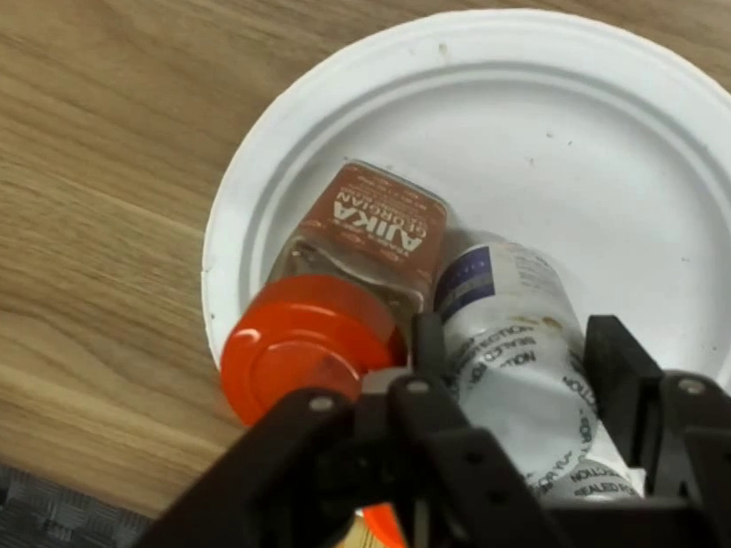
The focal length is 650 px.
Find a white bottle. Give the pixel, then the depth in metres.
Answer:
(516, 388), 0.152 metres

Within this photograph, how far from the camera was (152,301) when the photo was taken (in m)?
0.283

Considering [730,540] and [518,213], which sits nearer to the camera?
[730,540]

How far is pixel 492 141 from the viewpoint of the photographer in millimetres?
225

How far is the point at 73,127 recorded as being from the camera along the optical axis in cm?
25.3

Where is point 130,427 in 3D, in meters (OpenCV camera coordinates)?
(-0.112, 0.074, 0.317)

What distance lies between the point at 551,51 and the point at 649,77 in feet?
0.099

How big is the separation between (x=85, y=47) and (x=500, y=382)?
19.2cm

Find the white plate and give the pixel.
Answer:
(625,183)

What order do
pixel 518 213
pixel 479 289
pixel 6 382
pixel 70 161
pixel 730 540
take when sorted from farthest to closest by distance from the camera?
1. pixel 6 382
2. pixel 70 161
3. pixel 518 213
4. pixel 479 289
5. pixel 730 540

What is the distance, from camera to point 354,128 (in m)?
0.223

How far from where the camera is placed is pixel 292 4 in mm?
219

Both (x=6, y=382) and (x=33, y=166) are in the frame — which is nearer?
(x=33, y=166)

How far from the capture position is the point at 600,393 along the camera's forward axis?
156mm

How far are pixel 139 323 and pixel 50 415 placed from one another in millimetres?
79

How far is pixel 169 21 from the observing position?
0.229m

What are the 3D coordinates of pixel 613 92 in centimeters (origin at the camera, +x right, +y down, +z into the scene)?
(7.7, -5.6, 19.7)

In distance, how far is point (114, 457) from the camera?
1.077ft
